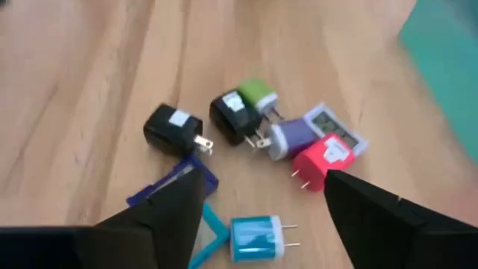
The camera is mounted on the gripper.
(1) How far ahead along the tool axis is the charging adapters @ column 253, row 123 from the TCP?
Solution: Still 10.6 cm.
